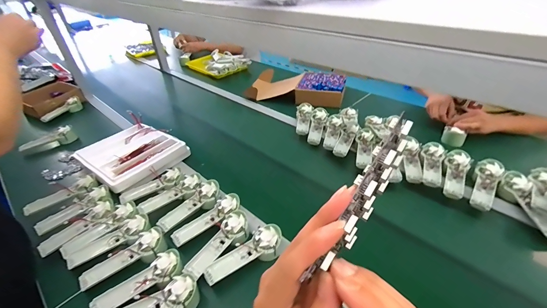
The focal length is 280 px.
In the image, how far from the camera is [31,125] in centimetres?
115.7

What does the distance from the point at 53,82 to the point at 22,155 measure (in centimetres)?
59.3

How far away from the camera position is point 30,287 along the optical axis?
665 millimetres

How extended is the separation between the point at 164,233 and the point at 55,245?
26.0 centimetres

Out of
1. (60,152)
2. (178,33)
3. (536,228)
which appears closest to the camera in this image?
(536,228)

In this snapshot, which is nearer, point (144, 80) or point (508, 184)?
point (508, 184)

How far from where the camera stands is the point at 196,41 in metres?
1.908

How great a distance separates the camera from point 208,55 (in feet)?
5.670

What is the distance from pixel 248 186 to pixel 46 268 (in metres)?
0.683

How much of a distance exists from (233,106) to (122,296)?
1272 millimetres

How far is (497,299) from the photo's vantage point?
0.532 metres

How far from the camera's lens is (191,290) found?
1.740ft

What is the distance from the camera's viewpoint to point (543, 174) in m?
0.692

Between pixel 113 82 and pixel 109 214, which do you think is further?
pixel 113 82

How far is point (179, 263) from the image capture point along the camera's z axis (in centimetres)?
58.7

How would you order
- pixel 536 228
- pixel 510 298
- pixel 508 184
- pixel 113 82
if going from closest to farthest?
pixel 510 298 < pixel 536 228 < pixel 508 184 < pixel 113 82

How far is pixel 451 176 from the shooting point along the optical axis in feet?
2.426

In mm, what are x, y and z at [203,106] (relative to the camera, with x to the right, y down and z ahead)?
(-444, -298, 1771)

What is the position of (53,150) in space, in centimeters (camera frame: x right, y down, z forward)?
(-86.4, -1.5, 109.5)

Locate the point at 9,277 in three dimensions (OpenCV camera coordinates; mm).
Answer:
(-591, 275, 625)

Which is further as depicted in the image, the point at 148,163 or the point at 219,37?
the point at 219,37

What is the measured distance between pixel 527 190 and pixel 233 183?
3.181ft

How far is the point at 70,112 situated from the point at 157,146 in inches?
27.93
